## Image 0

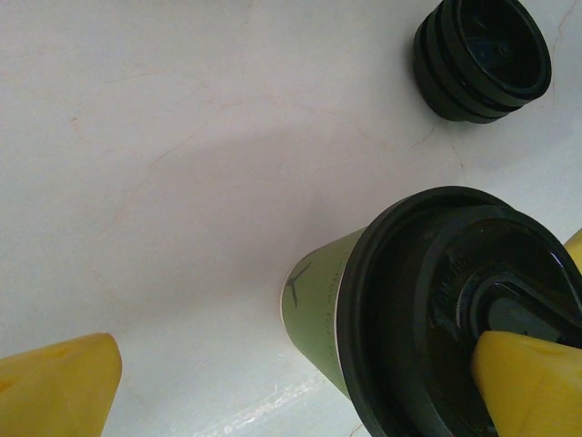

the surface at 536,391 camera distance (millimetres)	72
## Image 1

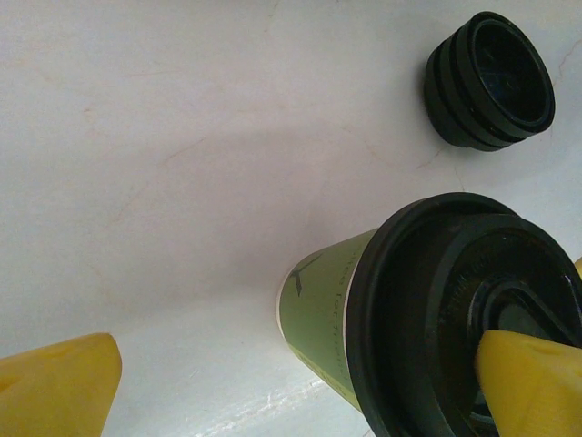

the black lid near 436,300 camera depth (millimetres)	89
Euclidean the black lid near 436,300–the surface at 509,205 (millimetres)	241
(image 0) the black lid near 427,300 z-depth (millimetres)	90
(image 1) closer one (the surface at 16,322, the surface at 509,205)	surface at 16,322
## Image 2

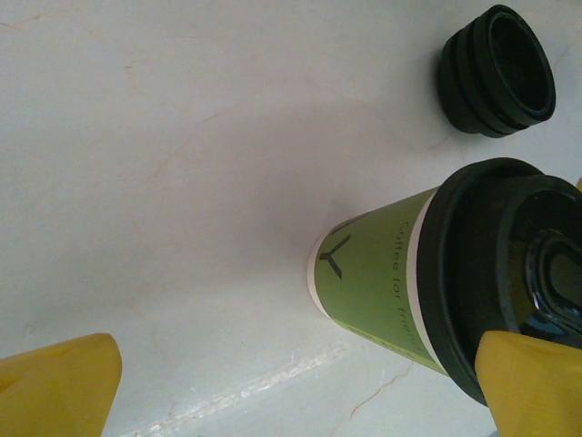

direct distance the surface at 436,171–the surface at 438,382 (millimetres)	151
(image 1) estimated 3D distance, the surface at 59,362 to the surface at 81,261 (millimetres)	106
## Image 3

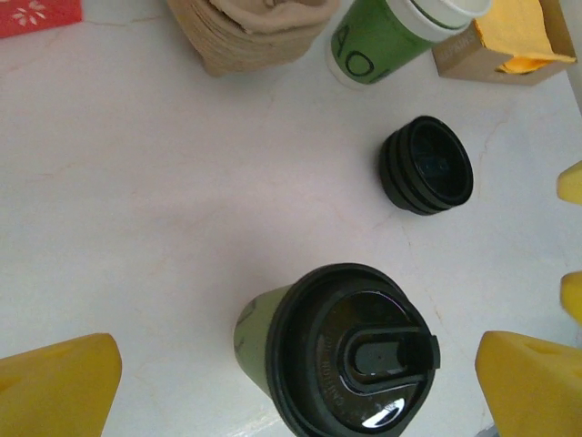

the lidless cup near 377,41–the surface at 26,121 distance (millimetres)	264
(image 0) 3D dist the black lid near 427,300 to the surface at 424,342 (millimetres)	10
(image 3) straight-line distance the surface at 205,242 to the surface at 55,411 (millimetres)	192
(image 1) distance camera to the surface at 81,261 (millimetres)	168
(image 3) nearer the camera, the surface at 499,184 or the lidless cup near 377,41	lidless cup near 377,41
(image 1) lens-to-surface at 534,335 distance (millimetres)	103
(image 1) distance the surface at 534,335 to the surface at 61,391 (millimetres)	122
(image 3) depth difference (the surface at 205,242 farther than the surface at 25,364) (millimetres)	188
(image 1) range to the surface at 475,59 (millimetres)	220
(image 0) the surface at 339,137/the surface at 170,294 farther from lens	surface at 339,137
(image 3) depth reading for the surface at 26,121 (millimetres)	228
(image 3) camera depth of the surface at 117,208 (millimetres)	241
